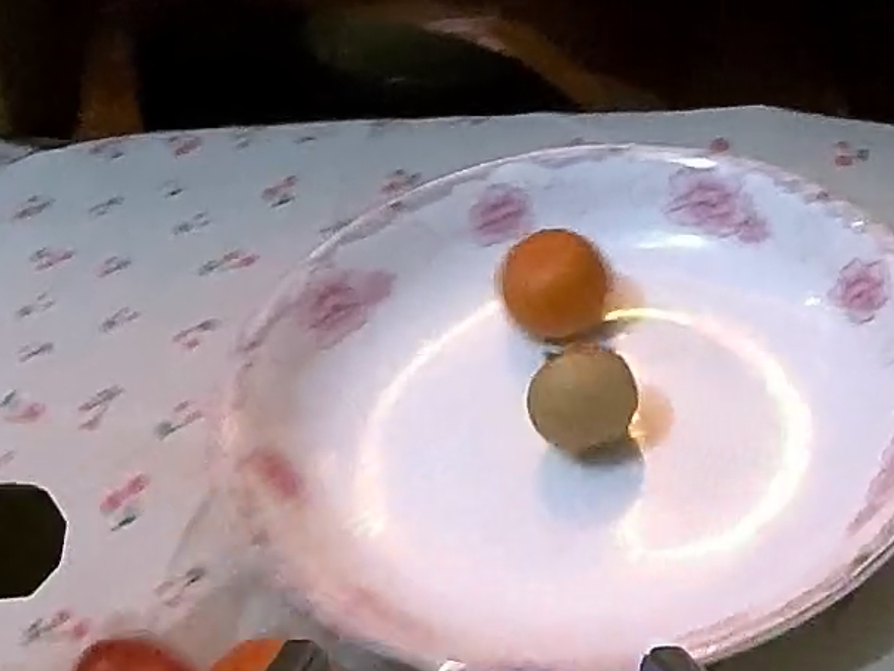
- width (the brownish-green fruit at [582, 400]) (inches): 1.1
- range to the brownish-green fruit at [582, 400] (inches): 10.4
- the white floral plate at [780, 546] distance from the brownish-green fruit at [582, 400] (inches): 2.3
- sensor-to-white floral plate at [780, 546] distance (inches): 9.5
